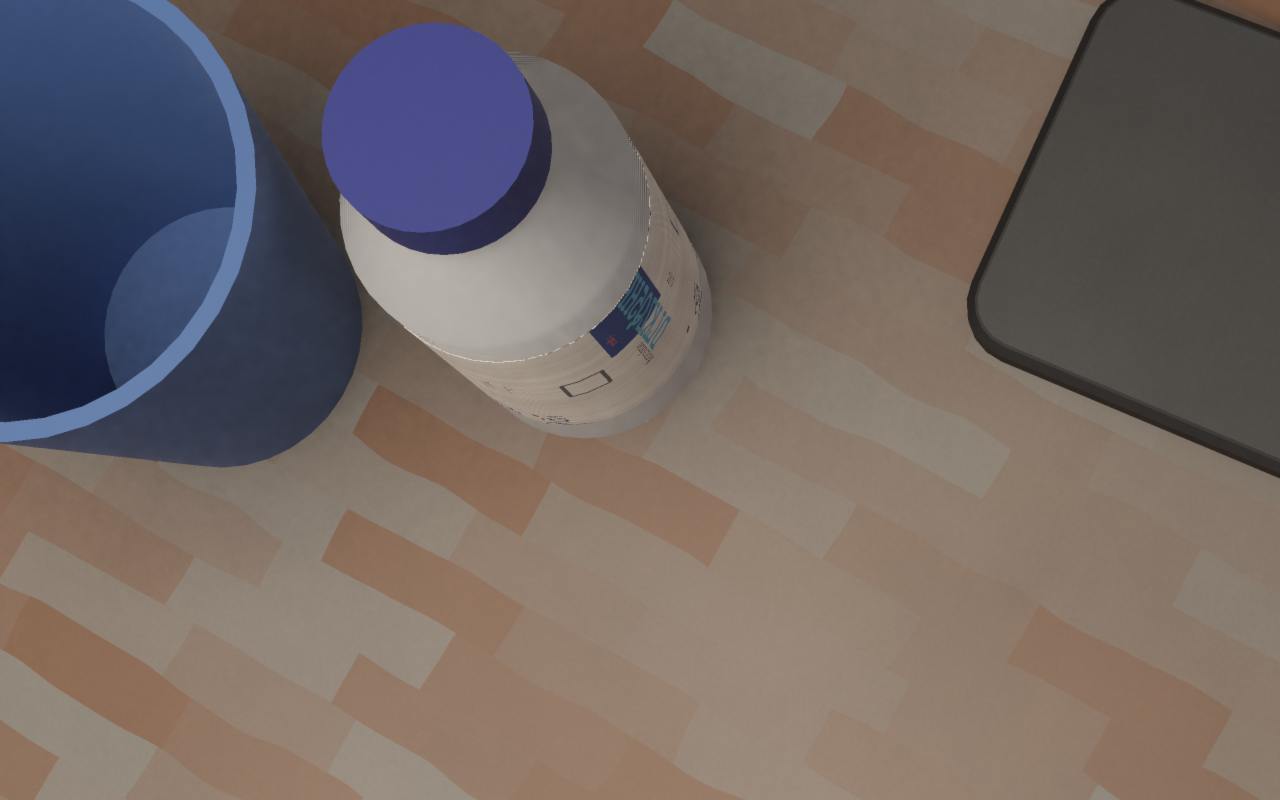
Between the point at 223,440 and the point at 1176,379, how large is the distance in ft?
0.545

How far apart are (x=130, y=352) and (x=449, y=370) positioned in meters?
0.062

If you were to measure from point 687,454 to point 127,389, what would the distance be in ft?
0.396

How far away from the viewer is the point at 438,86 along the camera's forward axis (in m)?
0.337

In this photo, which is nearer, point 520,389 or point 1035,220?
point 520,389

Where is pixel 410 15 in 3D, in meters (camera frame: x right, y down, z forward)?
(-0.044, -0.074, 0.471)

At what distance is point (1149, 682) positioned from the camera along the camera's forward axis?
426 mm

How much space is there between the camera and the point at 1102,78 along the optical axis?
1.439ft

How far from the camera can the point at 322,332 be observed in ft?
1.398

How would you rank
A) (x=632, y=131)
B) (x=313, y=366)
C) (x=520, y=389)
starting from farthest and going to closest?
(x=632, y=131)
(x=313, y=366)
(x=520, y=389)

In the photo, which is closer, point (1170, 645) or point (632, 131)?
point (1170, 645)

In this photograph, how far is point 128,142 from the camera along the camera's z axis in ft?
1.425

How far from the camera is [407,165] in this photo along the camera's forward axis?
1.101 ft

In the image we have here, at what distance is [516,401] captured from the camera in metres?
0.417

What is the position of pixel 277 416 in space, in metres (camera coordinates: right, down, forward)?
(-0.064, 0.003, 0.430)

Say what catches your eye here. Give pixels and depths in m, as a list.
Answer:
- bottle (515,229): 0.348 m

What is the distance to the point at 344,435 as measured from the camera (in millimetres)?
458

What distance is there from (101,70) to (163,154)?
0.116 ft
